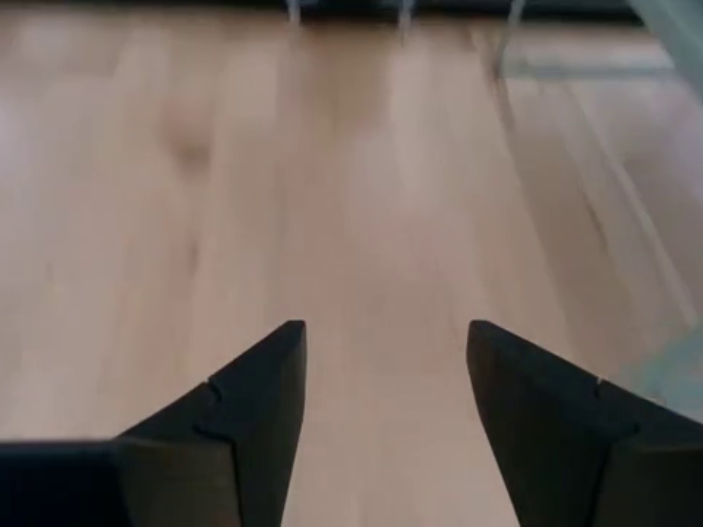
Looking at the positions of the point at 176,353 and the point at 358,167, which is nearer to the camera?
the point at 176,353

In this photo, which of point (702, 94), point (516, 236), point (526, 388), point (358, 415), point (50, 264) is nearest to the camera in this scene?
point (526, 388)

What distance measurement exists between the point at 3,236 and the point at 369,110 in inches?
11.16

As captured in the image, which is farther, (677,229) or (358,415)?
(677,229)

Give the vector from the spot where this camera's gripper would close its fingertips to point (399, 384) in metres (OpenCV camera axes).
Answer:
(0.018, 0.052, 0.167)

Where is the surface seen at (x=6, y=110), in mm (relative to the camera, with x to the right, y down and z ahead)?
(-272, -121, 369)

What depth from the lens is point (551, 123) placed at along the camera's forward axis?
41.1 cm

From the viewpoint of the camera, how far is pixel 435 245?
1.090ft

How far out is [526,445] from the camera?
0.080 metres

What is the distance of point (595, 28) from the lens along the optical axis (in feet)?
1.631

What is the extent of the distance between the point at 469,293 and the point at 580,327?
0.074 m

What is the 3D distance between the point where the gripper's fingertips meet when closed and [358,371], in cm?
17.5

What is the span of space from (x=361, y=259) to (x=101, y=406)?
6.89 inches

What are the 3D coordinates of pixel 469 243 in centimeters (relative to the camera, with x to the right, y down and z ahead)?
(8.3, -1.4, 33.5)

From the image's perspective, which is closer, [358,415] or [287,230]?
[358,415]

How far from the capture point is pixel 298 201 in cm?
34.3

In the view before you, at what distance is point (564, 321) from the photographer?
30.8 centimetres

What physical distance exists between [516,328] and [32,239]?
12.53 inches

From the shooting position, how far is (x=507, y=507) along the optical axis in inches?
9.68

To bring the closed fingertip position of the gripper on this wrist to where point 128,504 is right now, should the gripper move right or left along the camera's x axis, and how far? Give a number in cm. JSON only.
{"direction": "left", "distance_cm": 2.7}

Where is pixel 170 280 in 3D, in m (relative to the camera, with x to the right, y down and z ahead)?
(-0.115, 0.011, 0.301)

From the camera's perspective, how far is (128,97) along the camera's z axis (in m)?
0.388

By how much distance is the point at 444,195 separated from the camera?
0.357 m

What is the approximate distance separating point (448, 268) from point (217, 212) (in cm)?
16.4

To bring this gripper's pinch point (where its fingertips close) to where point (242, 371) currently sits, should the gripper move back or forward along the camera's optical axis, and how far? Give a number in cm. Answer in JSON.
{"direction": "back", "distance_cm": 3.2}

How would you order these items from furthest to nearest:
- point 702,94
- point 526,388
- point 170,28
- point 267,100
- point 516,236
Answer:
1. point 170,28
2. point 267,100
3. point 516,236
4. point 702,94
5. point 526,388

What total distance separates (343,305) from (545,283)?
0.139 metres
